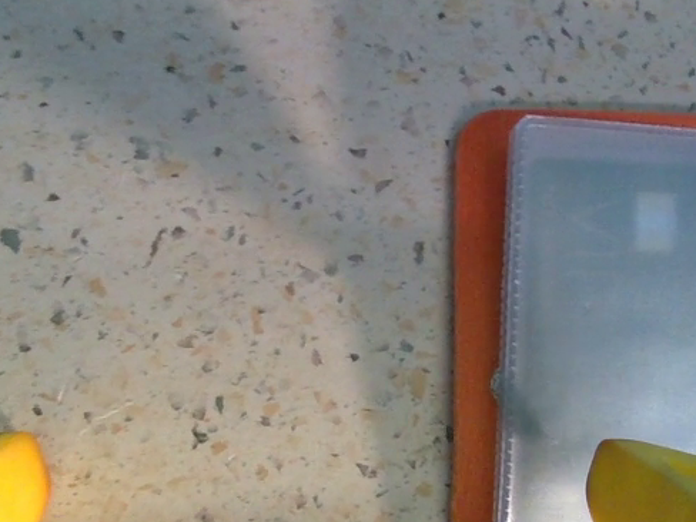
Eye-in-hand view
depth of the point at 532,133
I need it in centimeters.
11.2
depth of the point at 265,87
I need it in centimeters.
10.1
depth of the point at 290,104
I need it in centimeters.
10.2
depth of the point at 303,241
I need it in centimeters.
10.2
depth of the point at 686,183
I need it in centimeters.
11.7
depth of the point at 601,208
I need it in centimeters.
11.3
